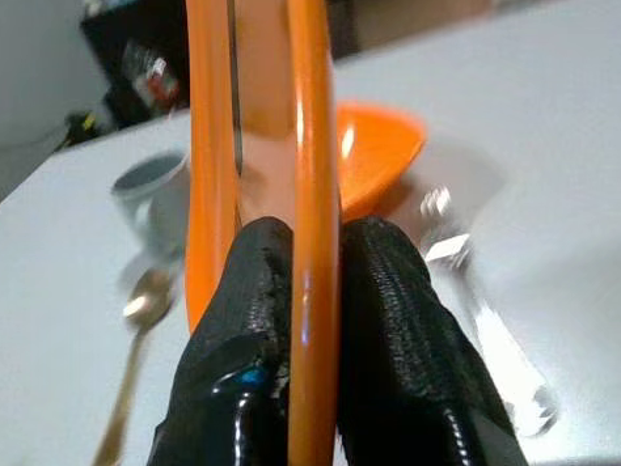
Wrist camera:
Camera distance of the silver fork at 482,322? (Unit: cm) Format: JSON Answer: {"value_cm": 31.5}
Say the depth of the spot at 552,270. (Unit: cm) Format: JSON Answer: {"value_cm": 33.0}
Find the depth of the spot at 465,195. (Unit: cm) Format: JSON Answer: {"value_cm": 42.2}
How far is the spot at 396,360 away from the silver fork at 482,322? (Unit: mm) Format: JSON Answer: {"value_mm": 270}
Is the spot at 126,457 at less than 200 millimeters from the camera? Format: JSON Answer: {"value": false}
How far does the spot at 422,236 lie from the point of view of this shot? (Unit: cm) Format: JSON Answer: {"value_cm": 39.9}
